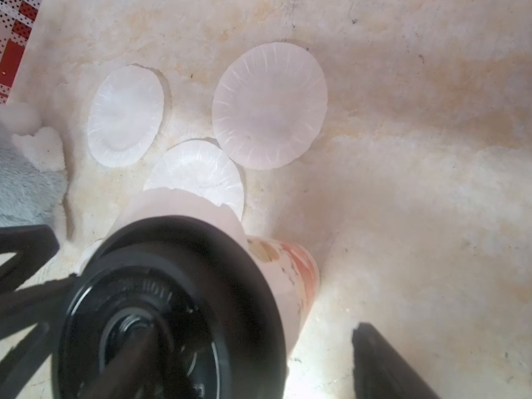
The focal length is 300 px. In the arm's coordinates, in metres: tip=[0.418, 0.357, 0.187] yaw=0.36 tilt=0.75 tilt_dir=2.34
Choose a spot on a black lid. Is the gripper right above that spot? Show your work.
Black lid: at (250, 338)
Going straight down, the gripper lands at: (254, 353)
Error right in the image ≈ 0.002 m
Error up in the image ≈ 0.005 m
Image right, in the arm's axes = (cos(yaw), sin(yaw)) = (cos(0.36), sin(0.36)) = (0.936, 0.352)
Image up, in the arm's axes = (-sin(yaw), cos(yaw)) = (-0.352, 0.936)
Move = error right × image right + error up × image up = 0.002 × (0.936, 0.352) + 0.005 × (-0.352, 0.936) = (0.000, 0.005) m
Goal = tip + move = (0.418, 0.357) + (0.000, 0.005) = (0.418, 0.362) m
Distance to move = √(0.000² + 0.005²) = 0.005 m
Lined up (within 0.02 m)? 0.005 < 0.02, so yes
